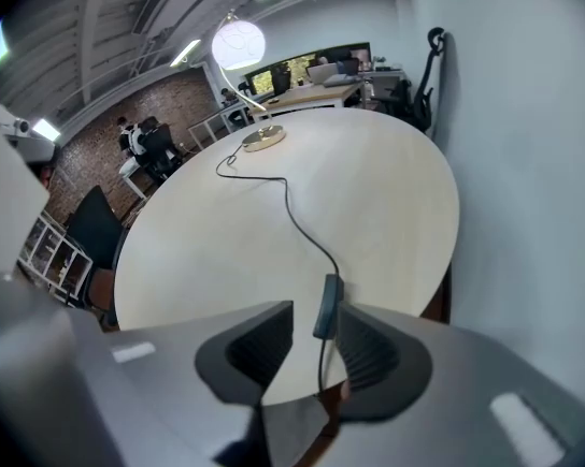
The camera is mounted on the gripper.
**Question:** The inline switch near (328,306) is how far from the camera, in mm? Roughly is fine. Digits only.
**Answer:** 131

**Question:** Measure the straight-line distance from the point at (240,187) to the inline switch near (328,306). Measure in mm. Roughly is fine. Digits only.
**Answer:** 323

**Question:** Farther one, the point at (419,234) or the point at (276,232)?
**Answer:** point at (276,232)

**Question:** I need to know if the point at (380,119) is closer than 800 millimetres to the camera. (Y/N)
**Answer:** Y.

**Question:** Which would the camera see as farther away: the point at (240,187) or the point at (423,329)?
**Answer:** point at (240,187)

**Question:** Find the depth of the point at (270,168). Measure in mm. Roughly is fine. Digits only.
**Answer:** 374

**Question:** How far off is the point at (380,119) from the point at (282,157), in mm? Roughly is fine. Digits only.
**Answer:** 335

**Question:** I need the actual distance from the point at (423,329) to the point at (270,168), not the on-screen one. Measure in mm. Roughly is fine. Digits only.
**Answer:** 394

